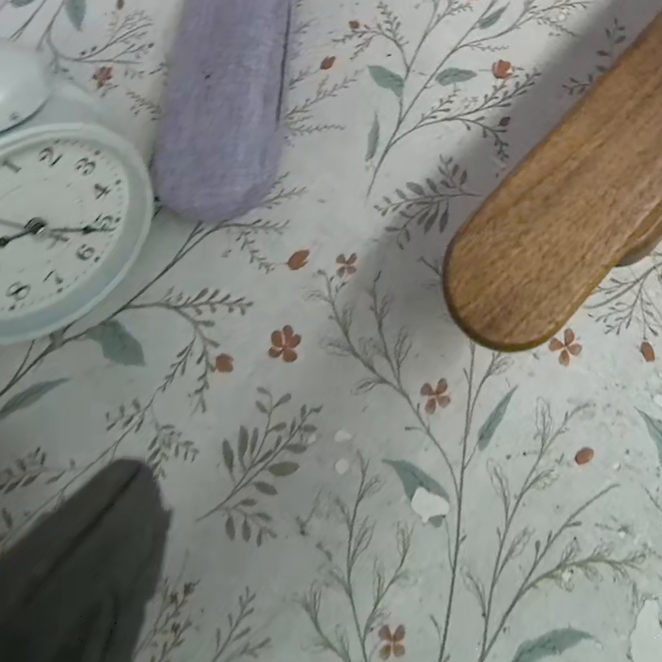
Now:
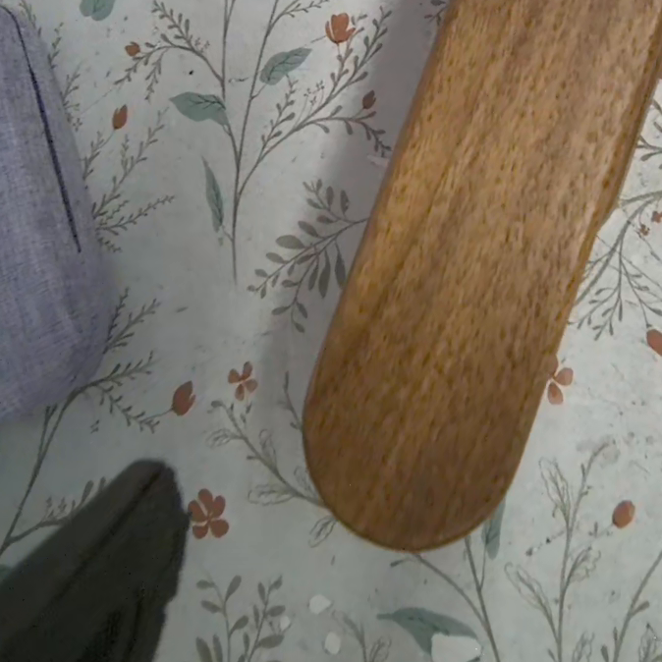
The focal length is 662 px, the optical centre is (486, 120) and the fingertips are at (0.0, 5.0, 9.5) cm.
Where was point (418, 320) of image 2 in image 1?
[538, 216]
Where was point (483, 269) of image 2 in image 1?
[585, 205]
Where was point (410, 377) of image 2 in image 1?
[522, 245]
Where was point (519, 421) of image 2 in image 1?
[573, 298]
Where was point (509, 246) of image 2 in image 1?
[604, 199]
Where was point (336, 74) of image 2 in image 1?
[488, 96]
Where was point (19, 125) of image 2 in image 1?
[274, 34]
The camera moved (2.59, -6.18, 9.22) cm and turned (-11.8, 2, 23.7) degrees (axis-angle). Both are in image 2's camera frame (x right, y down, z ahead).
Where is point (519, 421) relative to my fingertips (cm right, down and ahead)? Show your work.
Match in image 1: (573, 298)
Lens distortion: small
Corrected for the turn = (573, 298) rotated by (11.8, -2, -23.7) degrees = (583, 118)
Disparity in y = 118 - 421 = -303 px
Pixels from centre = 118 - 120 = -2 px
Depth = (focal length · move down - pixels from centre · move ahead) / disparity = (662 · (-6.18) - (-2) · 9.22) / (-303) = (-4091.16 - (-18.44)) / (-303) = -4072.72 / (-303) = 13.4 cm
Right of the camera ≈ 0.7 cm
Down from the camera ≈ 5.7 cm
From the fingertips = (right, down, depth) - fingertips = (0.7, 5.7, 13.4) - (0.0, 5.0, 9.5) = (0.7, 0.7, 3.9) cm
Is that point where the fingertips would close? no
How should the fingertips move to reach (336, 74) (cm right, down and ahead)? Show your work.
Match in image 1: (488, 96)
Lens distortion: small
Corrected for the turn = (488, 96) rotated by (11.8, -2, -23.7) degrees = (427, -34)
Disparity in y = -34 - 74 = -108 px
Pixels from centre = -34 - 120 = -154 px
Depth = (focal length · move down - pixels from centre · move ahead) / disparity = (662 · (-6.18) - (-154) · 9.22) / (-108) = (-4091.16 - (-1419.88)) / (-108) = -2671.28 / (-108) = 24.7 cm
Right of the camera = (x - centre x) · depth / focal length = (336 - 486) · 24.7 / 662 = -5.6 cm
Down from the camera = (y - centre y) · depth / focal length = (74 - 120) · 24.7 / 662 = -1.7 cm
From the fingertips = (right, down, depth) - fingertips = (-5.6, -1.7, 24.7) - (0.0, 5.0, 9.5) = (-5.6, -6.7, 15.2) cm
Is that point where the fingertips would close? no
